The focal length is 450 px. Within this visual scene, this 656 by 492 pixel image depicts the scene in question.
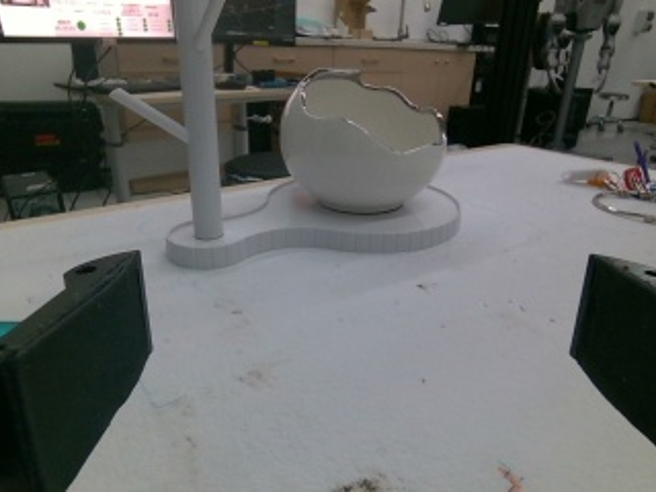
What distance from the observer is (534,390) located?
0.651 feet

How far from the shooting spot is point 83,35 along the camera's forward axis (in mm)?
1367

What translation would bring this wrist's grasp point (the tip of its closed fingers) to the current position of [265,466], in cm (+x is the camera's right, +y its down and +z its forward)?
(-2.9, 7.1, 4.3)

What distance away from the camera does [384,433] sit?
0.173 meters

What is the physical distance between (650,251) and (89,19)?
1.593 m

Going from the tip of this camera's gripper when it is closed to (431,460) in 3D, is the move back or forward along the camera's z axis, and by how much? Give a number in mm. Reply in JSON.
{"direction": "forward", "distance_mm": 49}

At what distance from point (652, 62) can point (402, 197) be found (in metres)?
4.690

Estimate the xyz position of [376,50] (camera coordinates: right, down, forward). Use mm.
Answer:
(301, -1232, 2802)

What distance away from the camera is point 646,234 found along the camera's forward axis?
0.383 meters

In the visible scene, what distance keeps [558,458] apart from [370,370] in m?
0.081

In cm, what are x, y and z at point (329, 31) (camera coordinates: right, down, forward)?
(0.5, -127.9, 264.9)

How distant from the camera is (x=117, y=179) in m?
1.749

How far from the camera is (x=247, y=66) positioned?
213.4 cm

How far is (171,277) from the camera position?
0.929 feet

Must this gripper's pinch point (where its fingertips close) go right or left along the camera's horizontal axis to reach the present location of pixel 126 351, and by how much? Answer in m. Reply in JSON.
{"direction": "left", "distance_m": 0.043}

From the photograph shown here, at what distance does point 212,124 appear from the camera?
0.926 ft

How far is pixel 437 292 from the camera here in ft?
0.912

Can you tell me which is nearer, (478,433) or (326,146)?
(478,433)

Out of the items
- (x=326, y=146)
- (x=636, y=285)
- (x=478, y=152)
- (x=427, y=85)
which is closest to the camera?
(x=636, y=285)

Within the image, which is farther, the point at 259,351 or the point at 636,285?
the point at 259,351

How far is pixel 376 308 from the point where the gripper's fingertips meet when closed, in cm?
14.9

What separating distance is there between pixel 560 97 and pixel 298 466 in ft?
13.266

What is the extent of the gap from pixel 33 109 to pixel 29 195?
1.082 metres

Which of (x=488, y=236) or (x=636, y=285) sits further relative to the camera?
(x=488, y=236)

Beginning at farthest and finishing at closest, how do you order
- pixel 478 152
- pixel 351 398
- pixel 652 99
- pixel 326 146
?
pixel 652 99 → pixel 478 152 → pixel 326 146 → pixel 351 398

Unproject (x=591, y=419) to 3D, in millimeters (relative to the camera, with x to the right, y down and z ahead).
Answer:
(108, 71, 184)

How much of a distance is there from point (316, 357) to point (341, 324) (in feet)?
0.103
